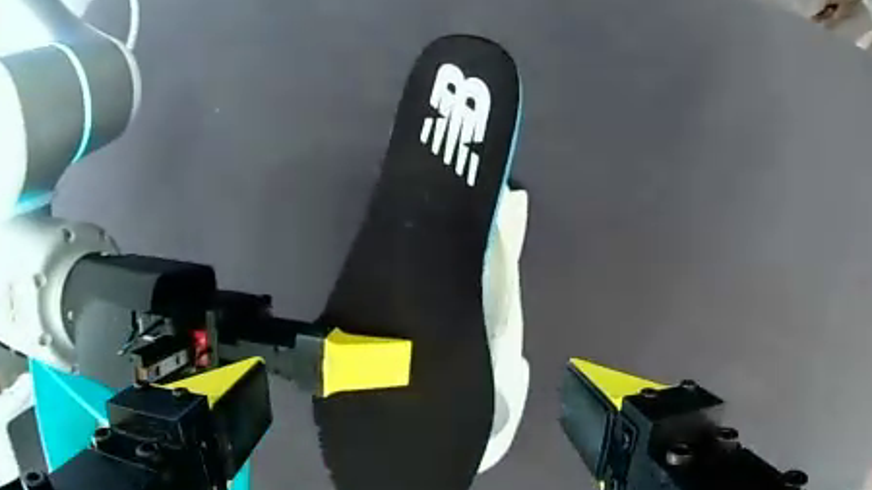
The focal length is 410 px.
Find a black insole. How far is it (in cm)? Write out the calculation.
Pixel: (402, 448)
Edges: (339, 275), (482, 287)
Size in pixels = sqrt((482 - 339)^2 + (287 - 275)^2) = 144 px
Physical size: about 6.5 cm
Depth = focal length * physical size / size in pixels = 410 * 6.5 / 144 = 18.5 cm
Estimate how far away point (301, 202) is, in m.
0.44
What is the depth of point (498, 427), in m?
0.31
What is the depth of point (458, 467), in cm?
16.7
